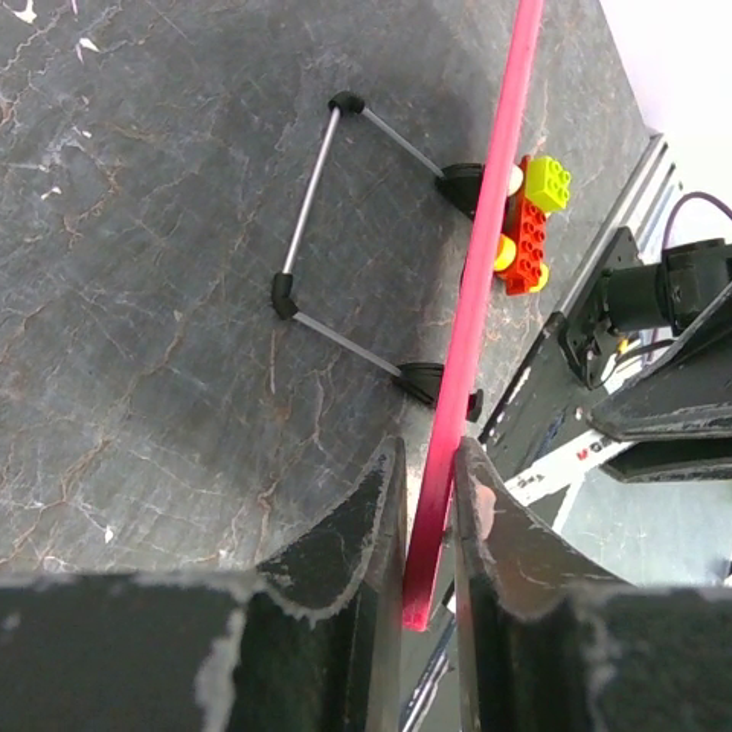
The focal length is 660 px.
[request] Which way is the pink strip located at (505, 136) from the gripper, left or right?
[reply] Right.
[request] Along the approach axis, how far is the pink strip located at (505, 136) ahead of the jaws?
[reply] Approximately 6.2cm.
